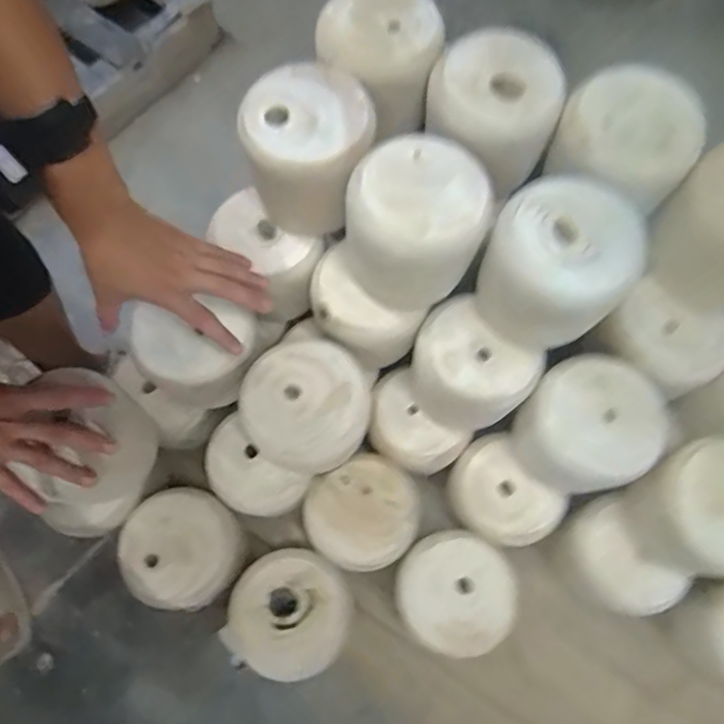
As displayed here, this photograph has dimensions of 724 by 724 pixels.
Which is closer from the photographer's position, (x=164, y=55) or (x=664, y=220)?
(x=664, y=220)

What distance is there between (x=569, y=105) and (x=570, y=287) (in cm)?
20.4

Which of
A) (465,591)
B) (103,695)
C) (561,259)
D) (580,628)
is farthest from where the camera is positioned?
(103,695)

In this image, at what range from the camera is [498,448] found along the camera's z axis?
68.8 cm

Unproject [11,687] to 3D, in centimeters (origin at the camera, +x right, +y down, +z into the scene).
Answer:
(-49.6, 46.2, 80.3)

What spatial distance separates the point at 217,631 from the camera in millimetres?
823

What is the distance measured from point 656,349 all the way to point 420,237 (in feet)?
0.92

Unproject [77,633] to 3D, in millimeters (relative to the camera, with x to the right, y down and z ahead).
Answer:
(-416, 396, 826)

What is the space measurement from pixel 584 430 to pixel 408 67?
1.351 feet

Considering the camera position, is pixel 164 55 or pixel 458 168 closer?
pixel 458 168

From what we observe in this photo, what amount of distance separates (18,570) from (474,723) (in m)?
0.68

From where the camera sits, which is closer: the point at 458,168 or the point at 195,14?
the point at 458,168

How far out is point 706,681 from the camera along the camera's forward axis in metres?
0.69

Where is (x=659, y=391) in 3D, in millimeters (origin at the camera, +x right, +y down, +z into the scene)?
(309, 30, 589)

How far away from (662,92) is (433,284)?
28.4cm

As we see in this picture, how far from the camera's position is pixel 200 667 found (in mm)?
815

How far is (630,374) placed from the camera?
1.956 ft

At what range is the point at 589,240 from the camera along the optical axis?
0.50m

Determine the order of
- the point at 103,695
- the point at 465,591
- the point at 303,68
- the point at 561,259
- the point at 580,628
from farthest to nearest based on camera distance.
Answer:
the point at 103,695, the point at 580,628, the point at 465,591, the point at 303,68, the point at 561,259

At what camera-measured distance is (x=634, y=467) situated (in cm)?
56.1

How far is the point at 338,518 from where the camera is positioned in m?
0.67

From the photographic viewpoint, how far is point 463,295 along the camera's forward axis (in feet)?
2.02

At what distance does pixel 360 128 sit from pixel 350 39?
106 mm
